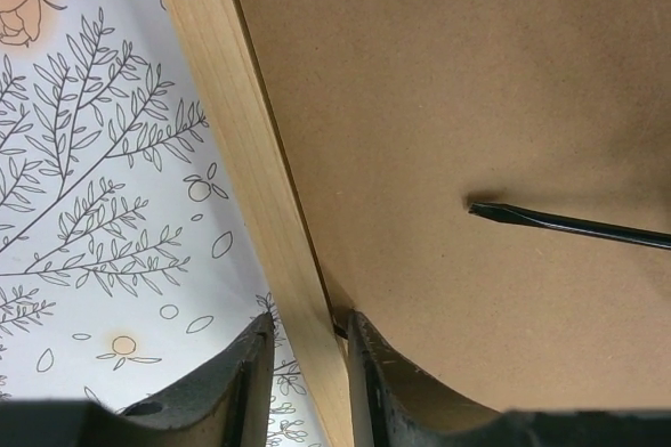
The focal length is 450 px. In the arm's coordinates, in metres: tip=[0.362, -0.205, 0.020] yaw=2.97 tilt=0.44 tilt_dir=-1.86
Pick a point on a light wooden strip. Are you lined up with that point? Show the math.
Light wooden strip: pixel (208, 19)
Where the gripper would land: (308, 325)
Gap right in the picture: about -0.025 m
Gap up in the picture: about 0.090 m
Picture right, in the arm's axes = (cos(yaw), sin(yaw)) = (cos(2.97), sin(2.97)) = (-0.985, 0.171)
Picture up, in the arm's axes = (-sin(yaw), cos(yaw)) = (-0.171, -0.985)
Move = gap right * picture right + gap up * picture up = -0.025 * (-0.985, 0.171) + 0.090 * (-0.171, -0.985) = (0.009, -0.093) m
Target = tip + move = (0.362, -0.205) + (0.009, -0.093) = (0.371, -0.298) m
Distance to move = sqrt(0.009^2 + (-0.093)^2) = 0.093 m
Lined up (within 0.02 m)? 0.093 >= 0.02, so no
